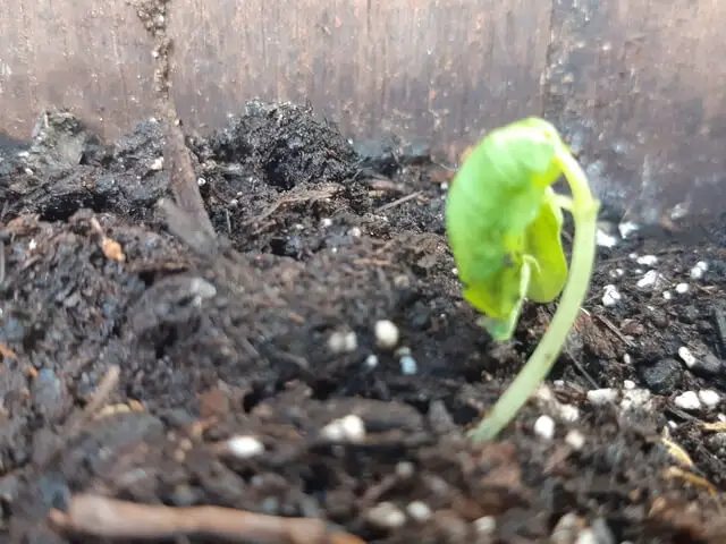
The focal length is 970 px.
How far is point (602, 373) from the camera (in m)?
0.160
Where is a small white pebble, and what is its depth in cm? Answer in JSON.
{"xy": [345, 430], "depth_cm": 11.9}
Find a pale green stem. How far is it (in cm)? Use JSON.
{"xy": [563, 311], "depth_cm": 12.7}
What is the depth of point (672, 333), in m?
0.180
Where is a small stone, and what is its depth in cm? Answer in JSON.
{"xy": [661, 375], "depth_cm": 16.7}
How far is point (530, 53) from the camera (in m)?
0.226
